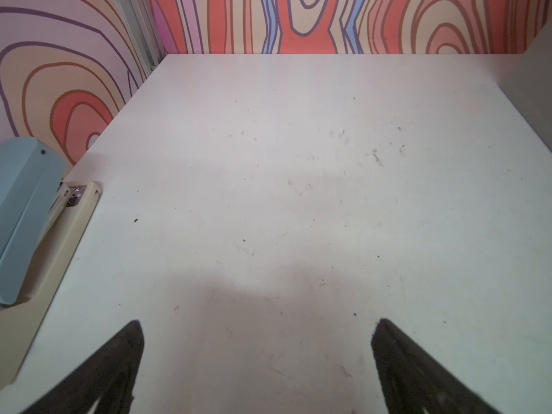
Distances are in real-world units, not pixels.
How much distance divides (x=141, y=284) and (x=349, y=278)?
14.7 cm

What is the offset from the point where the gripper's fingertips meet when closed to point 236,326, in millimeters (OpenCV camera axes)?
(-16, 21, 52)

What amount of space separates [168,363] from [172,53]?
423mm

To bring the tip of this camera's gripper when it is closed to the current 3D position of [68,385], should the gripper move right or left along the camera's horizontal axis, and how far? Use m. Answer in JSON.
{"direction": "left", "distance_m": 0.047}

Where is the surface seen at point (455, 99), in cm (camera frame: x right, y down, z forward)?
(20.2, -11.4, 27.9)

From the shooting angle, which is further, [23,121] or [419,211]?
[23,121]

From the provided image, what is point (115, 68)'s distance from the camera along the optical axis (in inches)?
13.45

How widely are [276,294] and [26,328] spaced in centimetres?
16.1

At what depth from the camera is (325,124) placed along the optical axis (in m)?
0.259

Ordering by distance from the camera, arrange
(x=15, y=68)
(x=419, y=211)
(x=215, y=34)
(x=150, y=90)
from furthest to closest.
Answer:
1. (x=215, y=34)
2. (x=150, y=90)
3. (x=15, y=68)
4. (x=419, y=211)

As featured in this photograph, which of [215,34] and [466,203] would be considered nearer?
[466,203]

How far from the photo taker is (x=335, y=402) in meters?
0.127

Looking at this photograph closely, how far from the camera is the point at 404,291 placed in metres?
0.159

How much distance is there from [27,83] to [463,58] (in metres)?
0.537

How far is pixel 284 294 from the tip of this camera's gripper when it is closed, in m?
0.065

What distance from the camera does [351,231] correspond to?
0.184 m

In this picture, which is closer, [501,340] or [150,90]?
[501,340]

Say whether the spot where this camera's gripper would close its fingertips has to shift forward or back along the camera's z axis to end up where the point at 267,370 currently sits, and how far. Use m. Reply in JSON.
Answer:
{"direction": "forward", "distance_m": 0.040}

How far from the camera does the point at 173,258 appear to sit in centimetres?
17.2

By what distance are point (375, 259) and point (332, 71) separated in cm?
25.9

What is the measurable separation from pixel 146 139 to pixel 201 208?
122 mm

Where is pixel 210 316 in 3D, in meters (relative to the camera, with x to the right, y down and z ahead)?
(-0.043, 0.067, 0.149)

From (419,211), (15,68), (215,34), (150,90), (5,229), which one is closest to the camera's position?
(5,229)

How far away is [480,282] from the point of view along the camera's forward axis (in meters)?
0.163

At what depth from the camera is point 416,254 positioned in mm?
174

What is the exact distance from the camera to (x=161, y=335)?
14.3 cm

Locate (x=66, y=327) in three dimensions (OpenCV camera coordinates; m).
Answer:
(-0.141, 0.076, 0.144)
